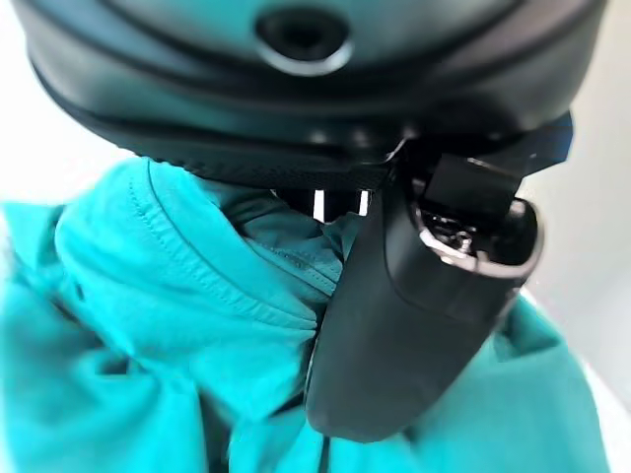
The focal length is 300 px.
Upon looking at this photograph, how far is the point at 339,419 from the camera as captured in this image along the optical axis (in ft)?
0.319

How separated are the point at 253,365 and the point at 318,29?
3.66 inches

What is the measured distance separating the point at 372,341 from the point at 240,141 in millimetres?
55

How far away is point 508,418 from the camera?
0.112 metres

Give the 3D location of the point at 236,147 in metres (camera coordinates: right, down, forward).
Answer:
(-0.021, -0.023, 0.067)

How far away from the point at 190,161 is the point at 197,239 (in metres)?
0.030

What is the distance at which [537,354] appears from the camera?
12.1cm

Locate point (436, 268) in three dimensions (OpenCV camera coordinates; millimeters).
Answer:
(20, 4, 56)

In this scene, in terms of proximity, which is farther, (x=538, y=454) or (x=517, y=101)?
(x=538, y=454)

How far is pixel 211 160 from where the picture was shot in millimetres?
77

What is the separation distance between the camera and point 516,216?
6.3 centimetres

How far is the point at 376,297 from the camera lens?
67 millimetres

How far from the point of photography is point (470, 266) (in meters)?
0.054

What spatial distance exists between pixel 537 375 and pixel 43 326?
18.6 centimetres

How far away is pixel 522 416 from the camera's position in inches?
4.40

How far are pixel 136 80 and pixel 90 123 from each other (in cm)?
2.1

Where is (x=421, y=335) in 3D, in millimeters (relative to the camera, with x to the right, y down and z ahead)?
(21, 20, 67)

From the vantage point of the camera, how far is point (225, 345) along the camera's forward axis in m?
0.100

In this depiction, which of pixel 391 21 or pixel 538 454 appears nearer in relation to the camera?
pixel 391 21

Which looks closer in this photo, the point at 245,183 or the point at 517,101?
the point at 517,101

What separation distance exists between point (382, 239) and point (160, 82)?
0.168ft
